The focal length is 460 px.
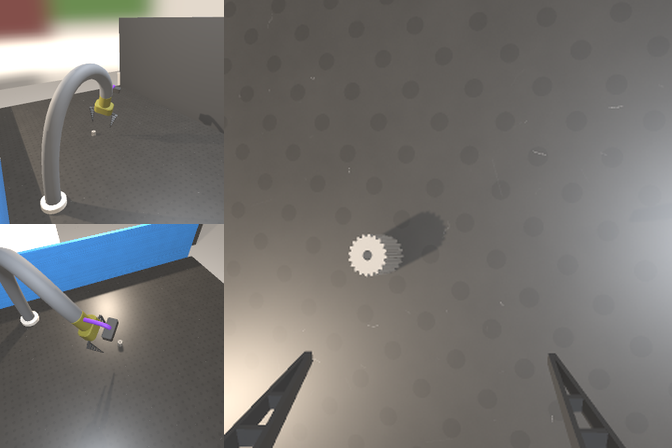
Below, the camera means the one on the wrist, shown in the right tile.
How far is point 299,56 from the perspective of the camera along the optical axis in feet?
0.980

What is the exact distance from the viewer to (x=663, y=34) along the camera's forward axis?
9.34 inches

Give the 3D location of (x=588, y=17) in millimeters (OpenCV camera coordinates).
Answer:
(77, -113, 248)

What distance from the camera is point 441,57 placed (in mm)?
271

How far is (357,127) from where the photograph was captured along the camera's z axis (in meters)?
0.284

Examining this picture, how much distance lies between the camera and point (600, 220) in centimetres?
24.1

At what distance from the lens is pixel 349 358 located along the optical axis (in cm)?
27.9

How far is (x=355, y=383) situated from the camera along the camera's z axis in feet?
0.907

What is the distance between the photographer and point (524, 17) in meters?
0.258

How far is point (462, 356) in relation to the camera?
0.259 meters
